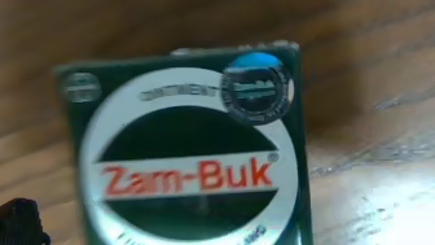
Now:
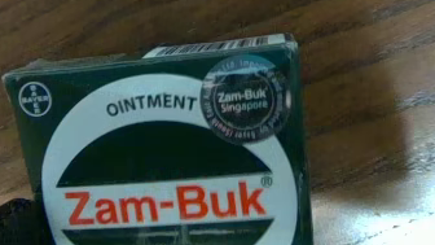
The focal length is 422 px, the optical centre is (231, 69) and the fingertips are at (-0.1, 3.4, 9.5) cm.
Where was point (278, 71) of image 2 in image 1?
[284, 67]
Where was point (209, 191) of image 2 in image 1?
[225, 165]
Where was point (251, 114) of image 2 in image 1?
[262, 101]
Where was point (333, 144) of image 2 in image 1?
[327, 135]
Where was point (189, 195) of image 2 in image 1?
[209, 169]
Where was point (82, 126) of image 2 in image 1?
[119, 110]
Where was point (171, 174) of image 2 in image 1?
[194, 151]
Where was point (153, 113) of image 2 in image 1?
[180, 99]
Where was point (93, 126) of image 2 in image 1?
[130, 110]
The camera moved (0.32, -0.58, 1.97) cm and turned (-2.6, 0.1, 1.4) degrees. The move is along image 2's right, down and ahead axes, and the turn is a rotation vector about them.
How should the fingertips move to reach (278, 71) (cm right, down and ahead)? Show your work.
Match in image 1: (284, 67)
Lens distortion: small
Without the rotation = (284, 67) rotated by (2.6, -0.1, -1.4) degrees = (283, 47)
Parallax in y = 47 - 71 = -24 px
Pixels from centre = 47 - 69 = -22 px
Depth = (focal length * move down - pixels from centre * move ahead) / parallax = (422 * (-0.58) - (-22) * 1.97) / (-24) = (-244.76 - (-43.34)) / (-24) = -201.42 / (-24) = 8.4 cm
Right of the camera = (x - centre x) * depth / focal length = (278 - 231) * 8.4 / 422 = 0.9 cm
Down from the camera = (y - centre y) * depth / focal length = (71 - 69) * 8.4 / 422 = 0.0 cm
Offset = (right, down, depth) - fingertips = (0.9, 0.0, 8.4) - (-0.1, 3.4, 9.5) = (1.0, -3.4, -1.1) cm
Between the fingers? no
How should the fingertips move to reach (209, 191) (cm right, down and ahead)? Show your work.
Match in image 1: (225, 165)
Lens distortion: small
Without the rotation = (225, 165) rotated by (2.6, -0.1, -1.4) degrees = (226, 145)
Parallax in y = 145 - 191 = -46 px
Pixels from centre = 145 - 69 = 76 px
Depth = (focal length * move down - pixels from centre * move ahead) / parallax = (422 * (-0.58) - 76 * 1.97) / (-46) = (-244.76 - 149.72) / (-46) = -394.48 / (-46) = 8.6 cm
Right of the camera = (x - centre x) * depth / focal length = (209 - 231) * 8.6 / 422 = -0.4 cm
Down from the camera = (y - centre y) * depth / focal length = (191 - 69) * 8.6 / 422 = 2.5 cm
Offset = (right, down, depth) - fingertips = (-0.4, 2.5, 8.6) - (-0.1, 3.4, 9.5) = (-0.3, -0.9, -0.9) cm
Between the fingers? maybe
